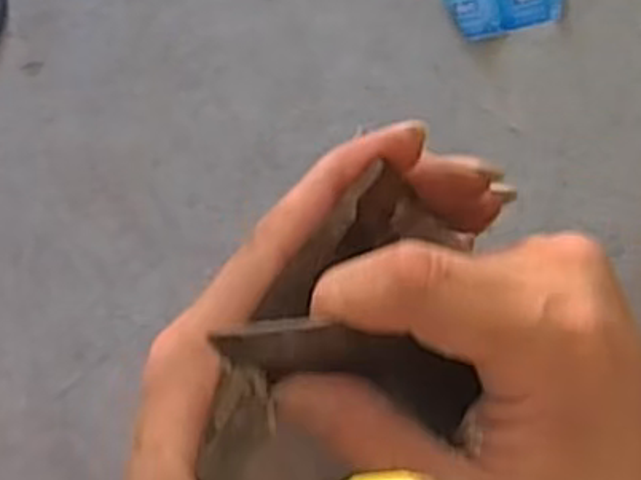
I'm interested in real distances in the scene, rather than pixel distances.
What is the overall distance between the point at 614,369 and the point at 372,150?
0.266 ft

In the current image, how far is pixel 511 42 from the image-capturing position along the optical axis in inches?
54.01

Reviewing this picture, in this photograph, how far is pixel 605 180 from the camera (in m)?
1.28

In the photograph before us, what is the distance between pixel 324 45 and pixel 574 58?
35.2cm

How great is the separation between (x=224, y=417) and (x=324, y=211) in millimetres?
58

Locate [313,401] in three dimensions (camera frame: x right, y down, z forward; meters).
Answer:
(-0.002, 0.041, 0.249)

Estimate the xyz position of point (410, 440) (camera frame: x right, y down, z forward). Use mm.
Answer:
(23, 52, 249)

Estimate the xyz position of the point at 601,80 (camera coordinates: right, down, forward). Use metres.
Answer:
(0.393, -0.222, 1.348)

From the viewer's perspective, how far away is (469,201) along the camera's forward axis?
10.38 inches

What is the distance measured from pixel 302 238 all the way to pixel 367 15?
118.2cm

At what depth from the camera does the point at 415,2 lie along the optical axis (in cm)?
137.6

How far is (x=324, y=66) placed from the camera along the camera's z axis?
1395 mm

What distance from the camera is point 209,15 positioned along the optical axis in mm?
1424

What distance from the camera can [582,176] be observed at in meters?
1.31

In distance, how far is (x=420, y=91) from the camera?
1.37m

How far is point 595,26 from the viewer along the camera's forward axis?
135.2cm
